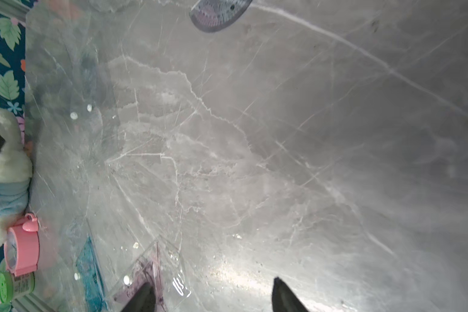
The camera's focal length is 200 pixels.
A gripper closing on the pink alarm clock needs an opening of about 0.08 m.
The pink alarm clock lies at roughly 0.49 m from the camera.
